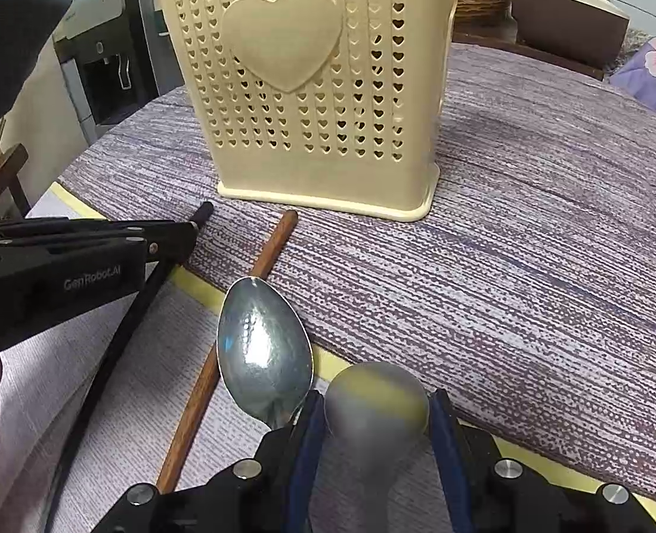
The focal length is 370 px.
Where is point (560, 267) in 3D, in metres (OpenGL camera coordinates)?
(0.116, 0.002, -0.157)

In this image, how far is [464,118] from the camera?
0.272 meters

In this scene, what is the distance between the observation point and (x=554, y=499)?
5.2cm

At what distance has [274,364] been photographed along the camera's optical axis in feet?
0.403

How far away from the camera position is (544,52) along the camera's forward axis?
0.508 m

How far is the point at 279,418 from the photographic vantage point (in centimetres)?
12.2

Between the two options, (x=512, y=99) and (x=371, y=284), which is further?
(x=512, y=99)

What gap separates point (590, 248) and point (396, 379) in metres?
0.135

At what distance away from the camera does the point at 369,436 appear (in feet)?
0.365

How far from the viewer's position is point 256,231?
0.644 ft

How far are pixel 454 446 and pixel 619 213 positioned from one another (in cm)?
20.5

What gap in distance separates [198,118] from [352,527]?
0.679 ft

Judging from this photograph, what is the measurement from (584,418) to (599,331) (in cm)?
4.5

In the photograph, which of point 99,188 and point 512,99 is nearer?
point 99,188

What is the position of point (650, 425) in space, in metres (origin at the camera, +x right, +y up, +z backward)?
(0.129, -0.061, -0.094)

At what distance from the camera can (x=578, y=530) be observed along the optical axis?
0.154 ft

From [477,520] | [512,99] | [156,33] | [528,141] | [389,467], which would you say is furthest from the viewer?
[156,33]

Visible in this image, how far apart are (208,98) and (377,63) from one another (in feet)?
0.304

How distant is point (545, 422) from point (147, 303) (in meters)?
0.187

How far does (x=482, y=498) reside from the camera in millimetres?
61

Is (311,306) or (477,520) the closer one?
(477,520)

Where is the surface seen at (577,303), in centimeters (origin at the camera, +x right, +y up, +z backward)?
(11.5, -1.5, -14.1)

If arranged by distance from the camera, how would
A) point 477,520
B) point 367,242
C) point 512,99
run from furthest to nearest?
point 512,99 → point 367,242 → point 477,520
